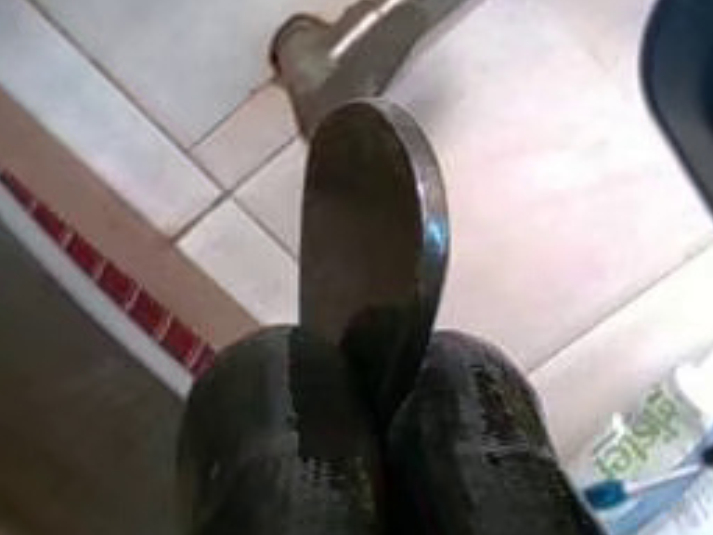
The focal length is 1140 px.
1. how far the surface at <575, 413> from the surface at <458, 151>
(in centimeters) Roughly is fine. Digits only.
18
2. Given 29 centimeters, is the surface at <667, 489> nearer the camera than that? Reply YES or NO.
NO.
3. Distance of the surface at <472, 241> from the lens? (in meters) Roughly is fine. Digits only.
0.56
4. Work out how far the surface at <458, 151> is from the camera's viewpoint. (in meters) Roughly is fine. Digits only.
0.53
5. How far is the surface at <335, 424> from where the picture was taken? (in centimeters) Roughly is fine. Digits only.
8
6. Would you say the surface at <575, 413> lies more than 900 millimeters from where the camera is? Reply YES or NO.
NO.
